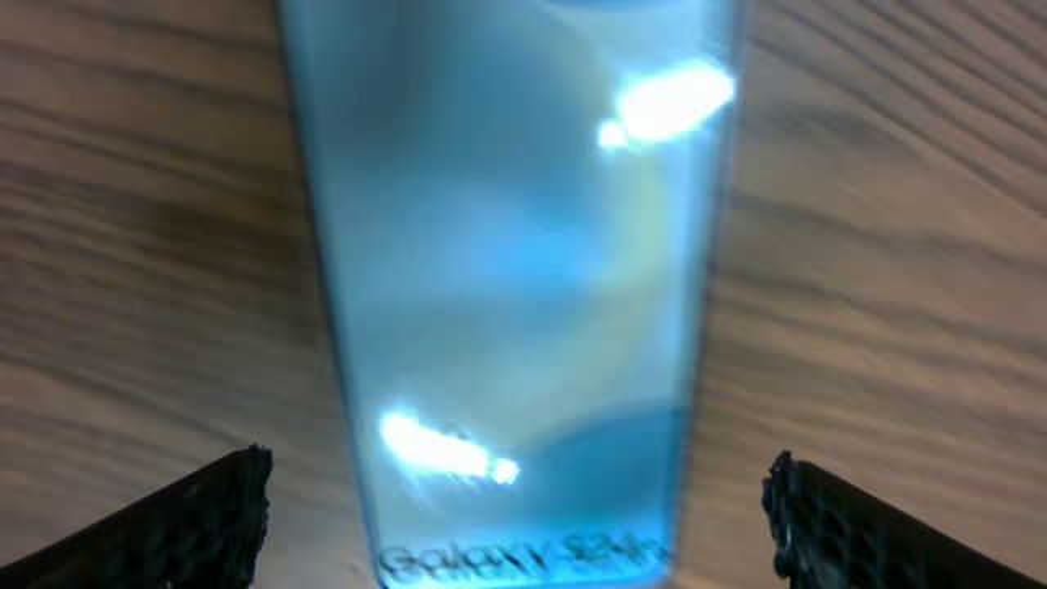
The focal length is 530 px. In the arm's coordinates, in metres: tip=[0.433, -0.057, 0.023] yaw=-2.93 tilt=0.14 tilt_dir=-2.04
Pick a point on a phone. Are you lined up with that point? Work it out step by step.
Phone: pixel (514, 123)
Where the gripper would land: (511, 418)
Gap right in the image ≈ 0.001 m
Gap up in the image ≈ 0.060 m
Image right, in the arm's axes = (cos(yaw), sin(yaw)) = (cos(-2.93), sin(-2.93)) = (-0.978, -0.210)
Image up, in the arm's axes = (-sin(yaw), cos(yaw)) = (0.210, -0.978)
Move = gap right × image right + gap up × image up = 0.001 × (-0.978, -0.210) + 0.060 × (0.210, -0.978) = (0.012, -0.059) m
New position = tip + move = (0.433, -0.057) + (0.012, -0.059) = (0.445, -0.116) m
Distance to move = √(0.012² + (-0.059)²) = 0.060 m
Lined up (within 0.02 m)? 0.060 ≥ 0.02, so no
